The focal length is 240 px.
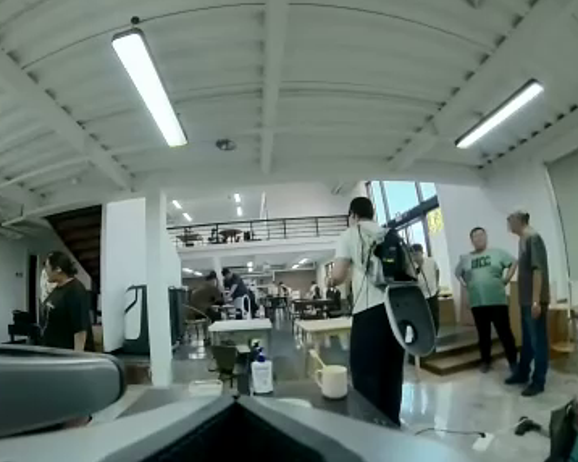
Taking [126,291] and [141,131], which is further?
[126,291]

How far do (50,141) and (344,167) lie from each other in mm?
3484

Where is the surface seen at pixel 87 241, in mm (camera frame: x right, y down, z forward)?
(-3483, 47, 3374)

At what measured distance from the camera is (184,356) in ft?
8.916

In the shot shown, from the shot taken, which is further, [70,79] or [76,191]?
[76,191]

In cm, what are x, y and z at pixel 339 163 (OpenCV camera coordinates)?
(69.3, -90.6, 337.4)

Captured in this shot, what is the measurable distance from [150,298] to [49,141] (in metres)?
2.112

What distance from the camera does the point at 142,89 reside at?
1.405 metres

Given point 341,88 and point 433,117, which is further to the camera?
point 433,117

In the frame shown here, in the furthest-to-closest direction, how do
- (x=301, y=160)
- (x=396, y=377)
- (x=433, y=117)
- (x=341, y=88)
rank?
(x=301, y=160), (x=433, y=117), (x=341, y=88), (x=396, y=377)

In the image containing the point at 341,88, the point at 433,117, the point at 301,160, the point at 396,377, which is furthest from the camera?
the point at 301,160

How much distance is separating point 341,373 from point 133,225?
371.1 centimetres

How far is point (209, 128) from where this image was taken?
2.349m

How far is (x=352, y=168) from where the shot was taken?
11.138ft

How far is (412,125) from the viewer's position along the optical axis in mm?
2733

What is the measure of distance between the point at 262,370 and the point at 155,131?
7.988 feet

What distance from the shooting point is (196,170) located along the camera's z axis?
300.4 centimetres

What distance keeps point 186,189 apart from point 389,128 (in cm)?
253.1

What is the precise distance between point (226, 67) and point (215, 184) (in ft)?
5.145

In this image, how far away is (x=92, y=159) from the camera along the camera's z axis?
2.032 m

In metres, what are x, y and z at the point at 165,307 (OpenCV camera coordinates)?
(-1.477, 0.903, 2.564)

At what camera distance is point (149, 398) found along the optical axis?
614 mm

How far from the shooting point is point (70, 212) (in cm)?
302.4
